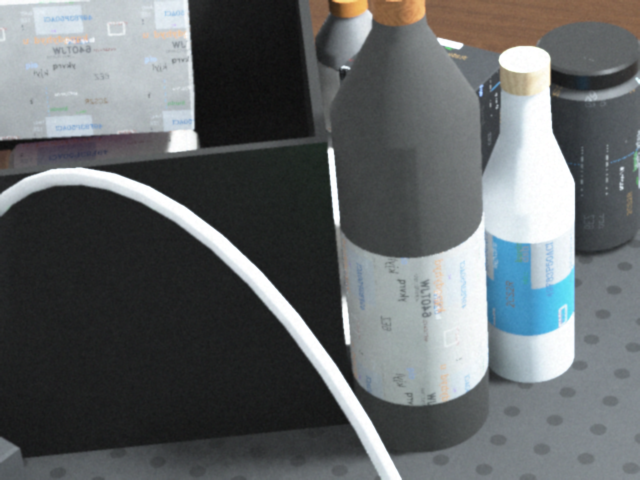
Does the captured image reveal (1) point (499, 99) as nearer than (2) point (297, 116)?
Yes

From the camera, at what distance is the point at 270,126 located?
149.3 centimetres

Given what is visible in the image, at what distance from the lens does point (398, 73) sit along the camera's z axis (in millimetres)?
1024

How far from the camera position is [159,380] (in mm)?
1160

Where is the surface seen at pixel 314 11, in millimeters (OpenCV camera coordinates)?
(-11, -442, 3520)

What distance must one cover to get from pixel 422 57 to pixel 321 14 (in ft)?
8.22

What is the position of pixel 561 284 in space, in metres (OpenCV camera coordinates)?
(0.156, 0.029, 1.173)

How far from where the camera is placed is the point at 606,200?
1.29 meters

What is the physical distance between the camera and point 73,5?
1.22m

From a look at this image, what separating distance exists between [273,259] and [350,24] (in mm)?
342

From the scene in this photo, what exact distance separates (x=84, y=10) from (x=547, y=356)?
38.7 centimetres

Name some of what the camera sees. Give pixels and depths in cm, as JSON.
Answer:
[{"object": "jar", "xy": [597, 127], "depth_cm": 125.4}]

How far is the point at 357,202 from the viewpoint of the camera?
1.07 meters

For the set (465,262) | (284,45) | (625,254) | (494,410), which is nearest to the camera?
(465,262)

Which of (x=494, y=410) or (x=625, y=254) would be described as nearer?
(x=494, y=410)

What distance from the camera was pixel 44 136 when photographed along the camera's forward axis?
1.27 meters

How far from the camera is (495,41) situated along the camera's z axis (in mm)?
3371

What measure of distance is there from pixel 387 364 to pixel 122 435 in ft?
0.61
